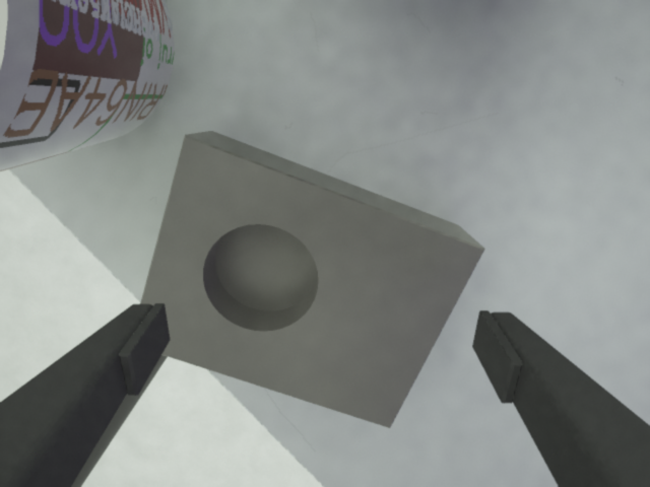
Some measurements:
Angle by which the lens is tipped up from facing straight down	18 deg
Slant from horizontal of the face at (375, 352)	0 deg
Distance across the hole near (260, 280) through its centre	33 mm
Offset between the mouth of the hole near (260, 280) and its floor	13 mm
